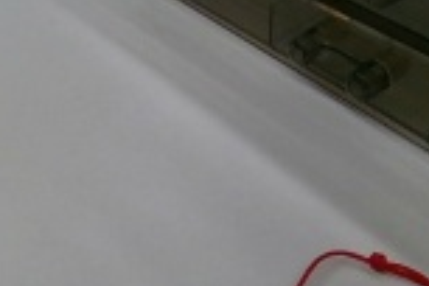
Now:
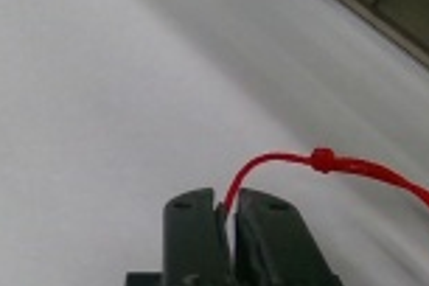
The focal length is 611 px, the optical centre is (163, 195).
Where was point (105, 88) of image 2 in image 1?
[220, 207]
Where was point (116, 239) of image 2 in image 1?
out of view
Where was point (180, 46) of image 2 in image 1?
[277, 173]
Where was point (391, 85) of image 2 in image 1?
out of view
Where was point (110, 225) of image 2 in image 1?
out of view
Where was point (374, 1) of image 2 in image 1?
out of view
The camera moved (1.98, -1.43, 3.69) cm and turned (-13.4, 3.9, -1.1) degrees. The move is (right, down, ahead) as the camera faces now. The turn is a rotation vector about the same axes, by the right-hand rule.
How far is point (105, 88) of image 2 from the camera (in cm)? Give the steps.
In image 1: (220, 207)
Lens distortion: small
Without the rotation = (220, 207) rotated by (13.4, -3.9, 1.1) degrees = (180, 63)
Disparity in x = 180 − 105 = 75 px
Pixels from centre = 180 − 163 = 17 px
Depth = (focal length × move right − pixels from centre × move ahead) / disparity = (611 × 1.98 − 17 × 3.69) / 75 = (1209.78 − 62.73) / 75 = 1147.05 / 75 = 15.3 cm
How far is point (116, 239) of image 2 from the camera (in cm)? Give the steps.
In image 1: out of view, so can't triangulate
Depth ≈ 13.3 cm
